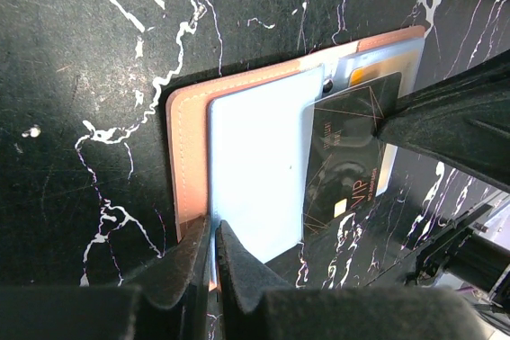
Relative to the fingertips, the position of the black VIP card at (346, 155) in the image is higher.
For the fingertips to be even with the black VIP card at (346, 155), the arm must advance 4.4 centimetres.
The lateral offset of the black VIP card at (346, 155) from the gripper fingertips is 6.8 centimetres right.
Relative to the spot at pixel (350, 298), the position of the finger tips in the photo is higher.
